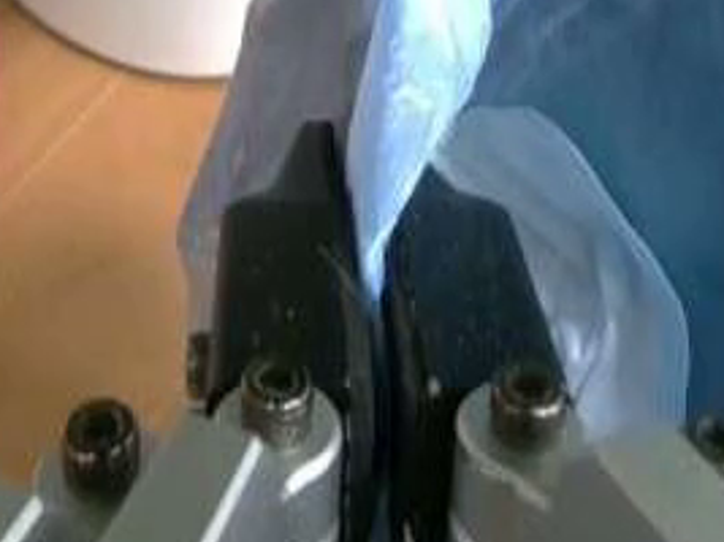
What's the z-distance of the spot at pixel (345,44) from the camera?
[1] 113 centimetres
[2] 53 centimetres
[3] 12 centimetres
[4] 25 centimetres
3
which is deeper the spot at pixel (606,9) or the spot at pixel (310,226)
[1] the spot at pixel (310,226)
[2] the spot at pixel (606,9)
2
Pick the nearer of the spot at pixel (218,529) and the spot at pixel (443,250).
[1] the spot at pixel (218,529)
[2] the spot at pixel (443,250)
1
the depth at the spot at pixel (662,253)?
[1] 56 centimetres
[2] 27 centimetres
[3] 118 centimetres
2
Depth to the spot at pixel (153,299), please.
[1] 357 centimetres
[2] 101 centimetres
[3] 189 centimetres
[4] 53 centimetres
4
